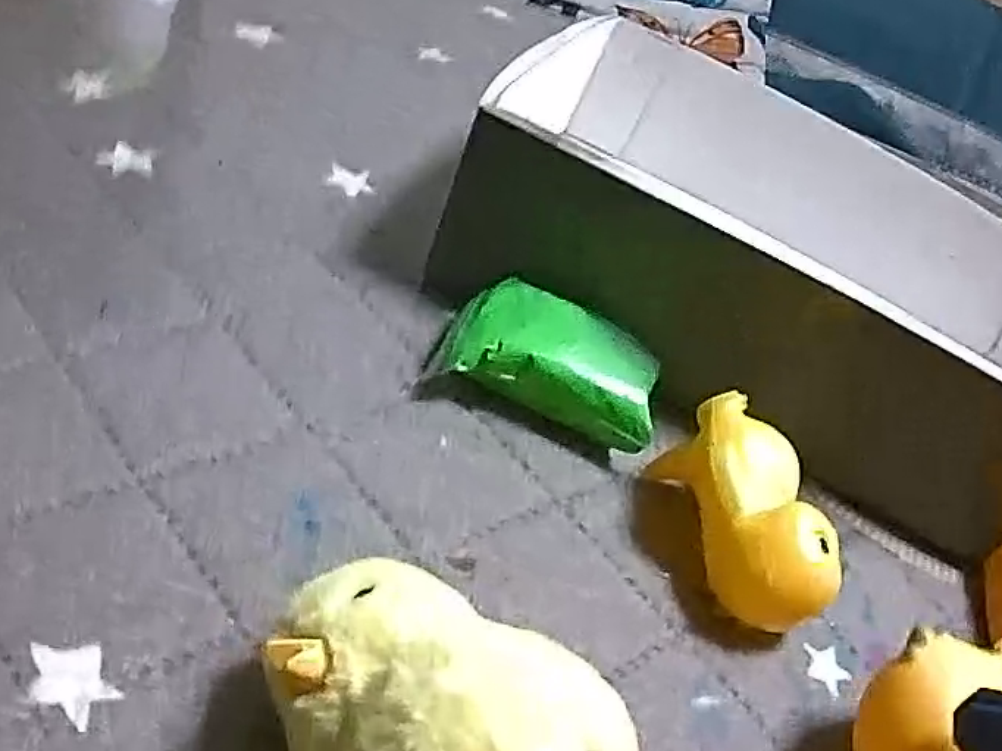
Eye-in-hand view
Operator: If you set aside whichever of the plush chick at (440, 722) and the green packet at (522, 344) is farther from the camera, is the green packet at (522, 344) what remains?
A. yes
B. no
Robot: B
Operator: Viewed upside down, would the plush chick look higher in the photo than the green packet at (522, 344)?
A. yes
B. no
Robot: A
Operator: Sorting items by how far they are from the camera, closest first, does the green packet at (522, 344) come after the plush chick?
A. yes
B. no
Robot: A
